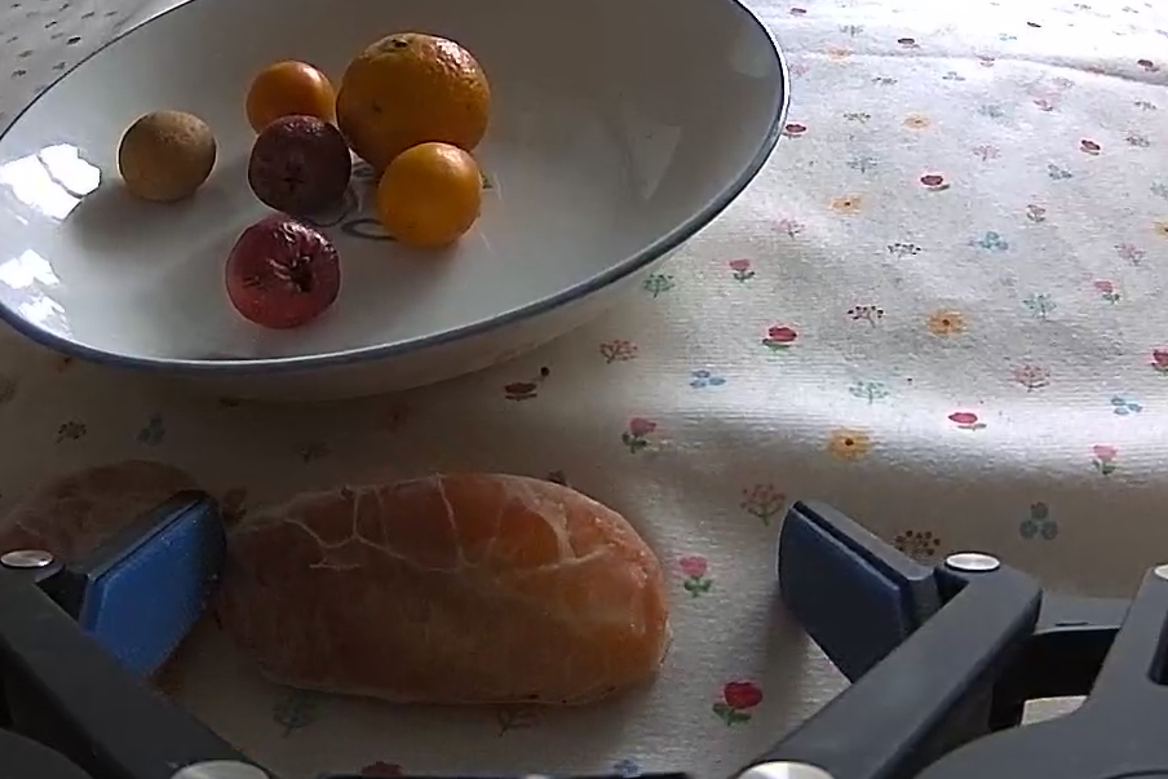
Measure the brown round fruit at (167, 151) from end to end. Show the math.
True size ≈ 2.5 cm
Edges: (167, 111), (167, 200)
Size in the image = 200 - 111 = 89 px
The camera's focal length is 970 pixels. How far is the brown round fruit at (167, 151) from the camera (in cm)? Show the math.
Depth = focal length × true size / size in the image = 970 × 2.5 / 89 = 27.2 cm
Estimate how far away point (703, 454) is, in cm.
17.3
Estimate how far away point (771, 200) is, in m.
0.239
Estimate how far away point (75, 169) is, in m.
0.252
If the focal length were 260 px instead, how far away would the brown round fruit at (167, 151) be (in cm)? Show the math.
Depth = focal length × true size / size in the image = 260 × 2.5 / 89 = 7.3 cm
